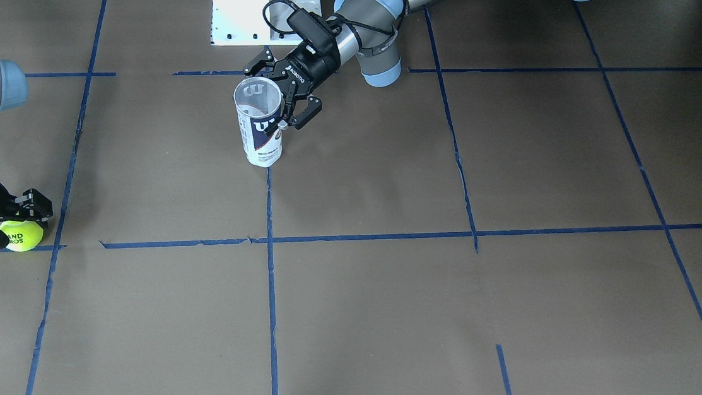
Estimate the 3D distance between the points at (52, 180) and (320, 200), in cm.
53.5
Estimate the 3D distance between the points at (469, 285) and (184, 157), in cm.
61.2
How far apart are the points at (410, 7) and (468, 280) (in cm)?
54.9
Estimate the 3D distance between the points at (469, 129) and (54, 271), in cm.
88.5
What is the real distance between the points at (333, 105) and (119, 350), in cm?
64.2
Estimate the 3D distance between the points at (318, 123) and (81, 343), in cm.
61.6
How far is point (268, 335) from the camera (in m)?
0.765
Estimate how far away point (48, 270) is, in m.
0.791
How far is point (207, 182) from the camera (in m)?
0.878
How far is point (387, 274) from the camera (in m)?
0.816
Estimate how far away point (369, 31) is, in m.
0.730
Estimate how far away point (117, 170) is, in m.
0.877
